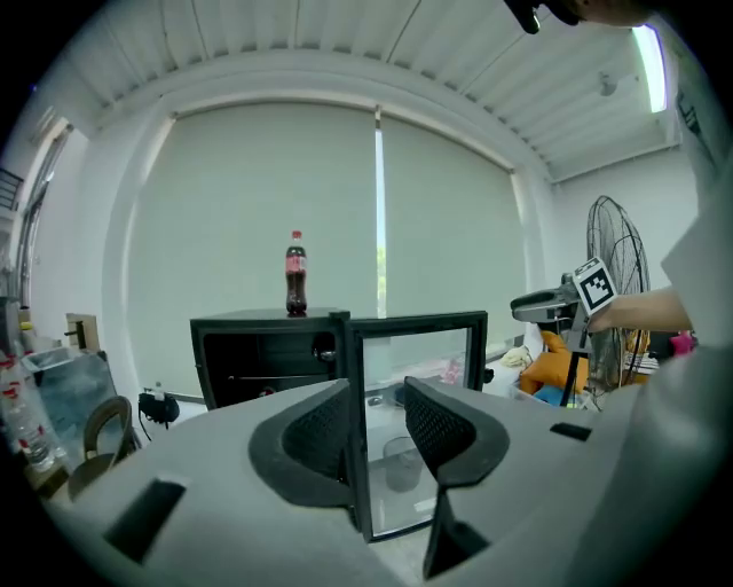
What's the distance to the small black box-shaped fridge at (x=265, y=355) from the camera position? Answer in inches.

About 23.7 in from the camera.

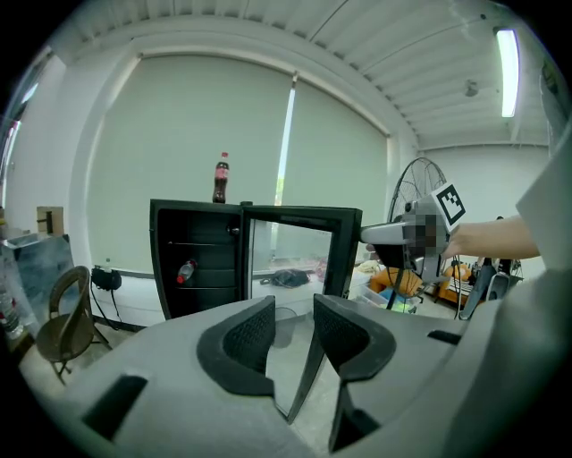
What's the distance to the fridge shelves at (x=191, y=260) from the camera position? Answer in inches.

About 26.2 in from the camera.

